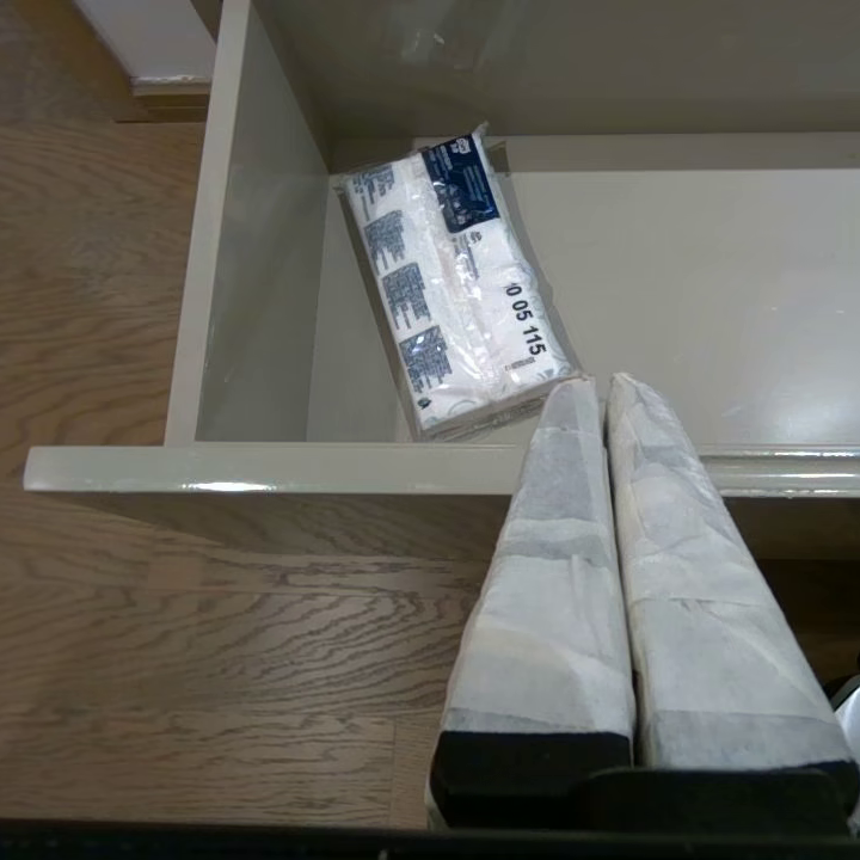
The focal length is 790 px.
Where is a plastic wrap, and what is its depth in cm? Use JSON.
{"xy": [474, 330], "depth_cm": 49.2}
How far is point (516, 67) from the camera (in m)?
0.493
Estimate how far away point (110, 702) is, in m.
0.873
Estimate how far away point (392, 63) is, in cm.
49.3
